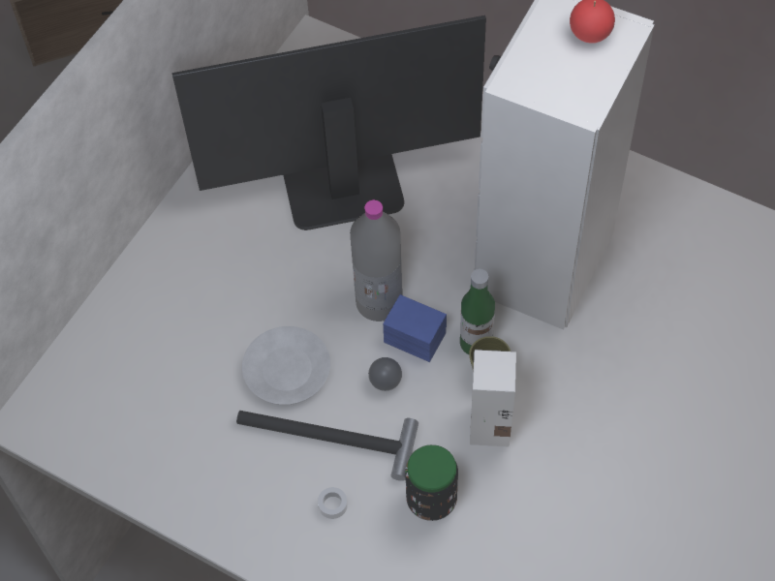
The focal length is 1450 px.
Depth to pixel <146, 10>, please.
2.49 m.
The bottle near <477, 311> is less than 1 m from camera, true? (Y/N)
N.
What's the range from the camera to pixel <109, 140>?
2.57 m.
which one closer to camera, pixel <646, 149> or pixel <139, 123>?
Pixel <139, 123>.
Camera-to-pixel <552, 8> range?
2.30 m.
